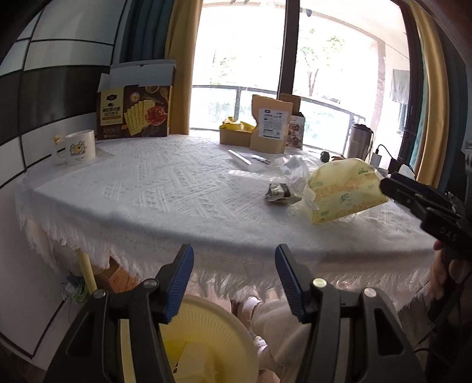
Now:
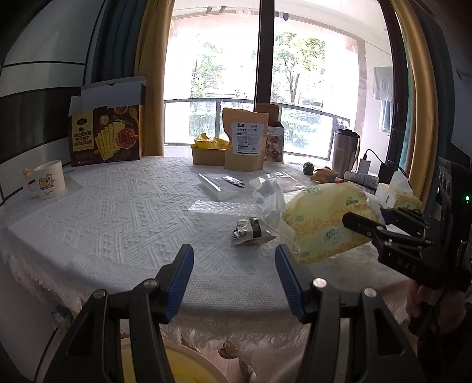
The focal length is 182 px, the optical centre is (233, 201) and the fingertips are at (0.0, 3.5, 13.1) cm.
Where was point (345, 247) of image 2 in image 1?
[357, 208]
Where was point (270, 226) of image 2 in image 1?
[297, 190]
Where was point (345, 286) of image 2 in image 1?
[357, 244]
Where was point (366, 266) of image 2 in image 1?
[373, 233]
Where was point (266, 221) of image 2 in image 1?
[294, 185]
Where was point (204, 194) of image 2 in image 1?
[235, 166]
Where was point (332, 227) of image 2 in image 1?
[346, 192]
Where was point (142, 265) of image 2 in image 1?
[188, 214]
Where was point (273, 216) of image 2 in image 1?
[300, 181]
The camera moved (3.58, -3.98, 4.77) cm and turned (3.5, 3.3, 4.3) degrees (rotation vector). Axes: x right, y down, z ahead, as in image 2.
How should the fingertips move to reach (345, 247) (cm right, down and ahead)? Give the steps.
In image 1: (357, 208)
Lens distortion: too large to triangulate
Depth ≈ 17.0 cm
Right of the camera ≈ 12.6 cm
Down from the camera ≈ 5.2 cm
From the fingertips = (right, down, depth) - fingertips = (12.6, 5.2, 17.0) - (0.0, 3.5, 13.1) = (12.6, 1.7, 3.9) cm
Would closing now pinch that exact spot? no
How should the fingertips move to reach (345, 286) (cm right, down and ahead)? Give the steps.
In image 1: (357, 244)
Lens distortion: too large to triangulate
Depth ≈ 16.3 cm
Right of the camera ≈ 13.0 cm
Down from the camera ≈ 9.9 cm
From the fingertips = (right, down, depth) - fingertips = (13.0, 9.9, 16.3) - (0.0, 3.5, 13.1) = (13.0, 6.4, 3.2) cm
Would closing now pinch that exact spot? no
